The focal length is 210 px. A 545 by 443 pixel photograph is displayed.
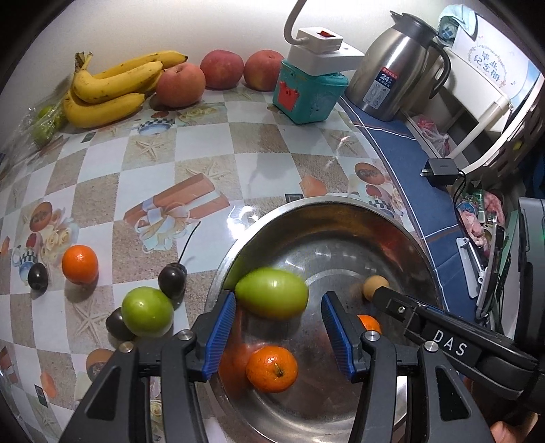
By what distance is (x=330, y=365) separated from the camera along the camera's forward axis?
0.16 m

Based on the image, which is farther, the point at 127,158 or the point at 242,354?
the point at 127,158

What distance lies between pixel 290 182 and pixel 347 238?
0.08 meters

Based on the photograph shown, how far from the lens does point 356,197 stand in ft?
0.77

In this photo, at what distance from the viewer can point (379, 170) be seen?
27.2cm

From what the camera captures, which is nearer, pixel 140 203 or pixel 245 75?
pixel 140 203

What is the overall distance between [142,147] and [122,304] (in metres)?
0.19

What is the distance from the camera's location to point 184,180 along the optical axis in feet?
0.63

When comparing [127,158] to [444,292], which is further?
[444,292]

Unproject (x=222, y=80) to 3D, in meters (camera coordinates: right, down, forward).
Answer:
(-0.085, -0.251, 0.251)

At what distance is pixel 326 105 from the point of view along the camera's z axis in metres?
0.25

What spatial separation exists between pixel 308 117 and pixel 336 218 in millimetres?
169

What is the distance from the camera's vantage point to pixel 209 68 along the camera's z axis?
9.10 inches

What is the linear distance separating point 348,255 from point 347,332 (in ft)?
0.44

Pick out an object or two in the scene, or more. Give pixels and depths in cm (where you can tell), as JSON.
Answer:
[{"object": "teal box", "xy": [308, 92], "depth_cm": 21.7}, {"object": "blurred green fruit", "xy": [271, 297], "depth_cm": 13.0}, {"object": "small tan fruit", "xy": [375, 285], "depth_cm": 17.6}, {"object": "steel kettle", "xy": [395, 65]}, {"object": "steel bowl", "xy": [402, 235], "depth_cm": 19.3}]

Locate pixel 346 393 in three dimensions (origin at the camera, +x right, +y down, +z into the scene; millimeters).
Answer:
(66, 142, 147)

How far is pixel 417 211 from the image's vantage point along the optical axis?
26.5cm

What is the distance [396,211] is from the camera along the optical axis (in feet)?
0.81
